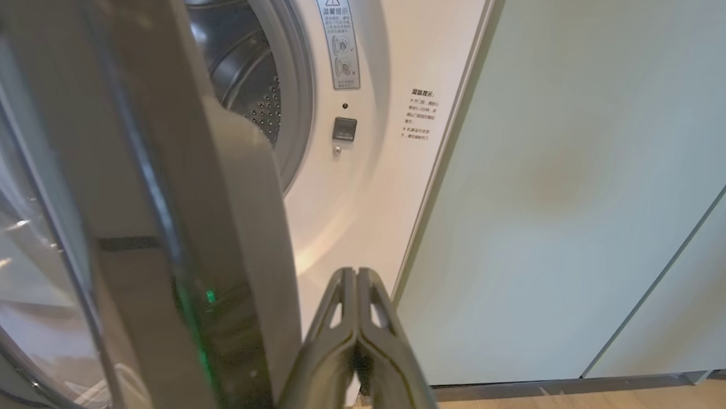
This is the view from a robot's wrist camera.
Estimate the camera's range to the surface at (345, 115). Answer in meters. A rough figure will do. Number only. 0.38
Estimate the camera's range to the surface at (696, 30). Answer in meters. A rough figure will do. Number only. 0.38
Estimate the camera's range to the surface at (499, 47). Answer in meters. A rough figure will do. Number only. 0.35
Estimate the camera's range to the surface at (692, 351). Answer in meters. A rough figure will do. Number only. 0.75
